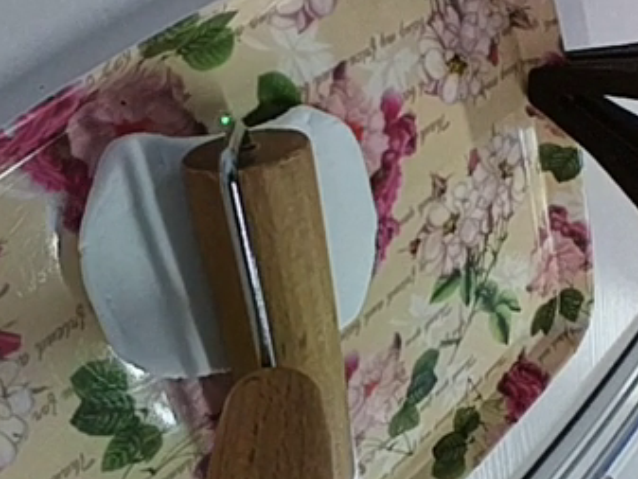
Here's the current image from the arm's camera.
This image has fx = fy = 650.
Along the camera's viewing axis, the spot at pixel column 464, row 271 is 24.4 centimetres out.
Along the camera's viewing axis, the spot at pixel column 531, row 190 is 26.4 centimetres out.
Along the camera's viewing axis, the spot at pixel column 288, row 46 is 17.2 centimetres out.
